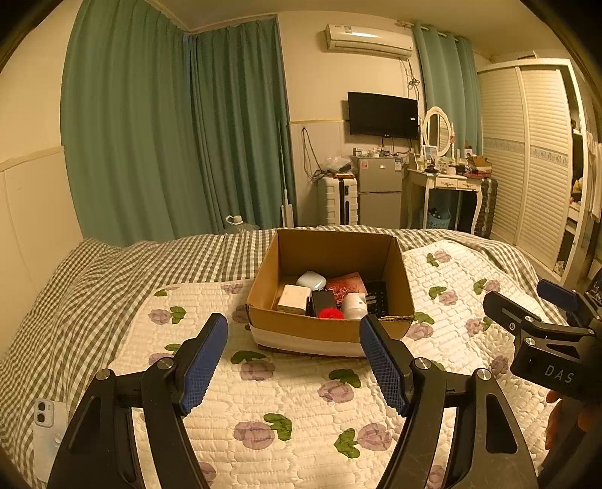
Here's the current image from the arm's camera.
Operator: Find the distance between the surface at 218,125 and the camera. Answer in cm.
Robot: 195 cm
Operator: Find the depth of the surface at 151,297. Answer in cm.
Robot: 41 cm
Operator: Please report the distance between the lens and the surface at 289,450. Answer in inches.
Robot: 8 in
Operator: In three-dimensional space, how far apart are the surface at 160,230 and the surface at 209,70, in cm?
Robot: 173 cm
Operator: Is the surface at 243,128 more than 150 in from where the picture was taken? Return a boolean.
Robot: false
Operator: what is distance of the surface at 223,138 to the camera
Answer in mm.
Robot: 2015 mm
